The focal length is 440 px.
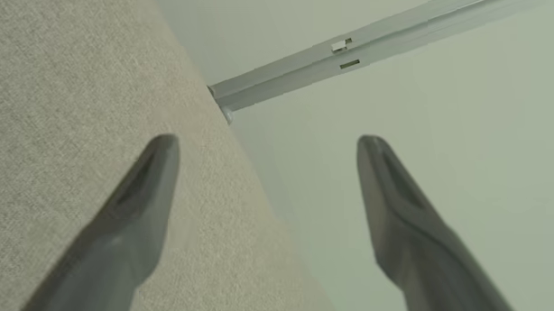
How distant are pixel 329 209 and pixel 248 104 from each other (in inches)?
12.18

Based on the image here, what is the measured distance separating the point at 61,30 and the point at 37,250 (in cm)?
12.5

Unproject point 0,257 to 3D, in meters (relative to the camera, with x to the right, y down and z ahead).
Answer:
(-0.112, 0.042, 0.174)

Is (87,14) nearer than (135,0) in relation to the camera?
Yes

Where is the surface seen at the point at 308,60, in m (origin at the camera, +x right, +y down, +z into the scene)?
(0.052, -0.157, 0.723)

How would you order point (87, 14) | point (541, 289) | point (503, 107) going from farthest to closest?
point (541, 289), point (503, 107), point (87, 14)

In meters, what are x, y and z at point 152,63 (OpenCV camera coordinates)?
(-0.096, -0.071, 0.332)

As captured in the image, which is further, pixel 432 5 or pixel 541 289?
pixel 541 289

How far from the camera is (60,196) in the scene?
21.2 centimetres

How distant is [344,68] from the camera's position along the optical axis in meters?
0.74

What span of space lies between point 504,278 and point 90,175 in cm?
105.8

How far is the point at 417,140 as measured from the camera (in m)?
0.83

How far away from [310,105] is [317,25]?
15.0cm

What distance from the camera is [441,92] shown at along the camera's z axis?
0.77 m

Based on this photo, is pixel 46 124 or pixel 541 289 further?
pixel 541 289

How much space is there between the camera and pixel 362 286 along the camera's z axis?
1090mm

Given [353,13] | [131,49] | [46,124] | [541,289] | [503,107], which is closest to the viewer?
[46,124]

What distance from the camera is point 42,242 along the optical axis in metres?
0.20

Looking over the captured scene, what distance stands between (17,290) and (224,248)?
0.19 m

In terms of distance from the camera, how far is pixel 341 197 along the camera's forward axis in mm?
919

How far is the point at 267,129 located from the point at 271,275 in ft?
1.36

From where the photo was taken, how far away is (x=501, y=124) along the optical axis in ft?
2.65

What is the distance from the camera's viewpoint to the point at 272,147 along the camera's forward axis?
33.06 inches
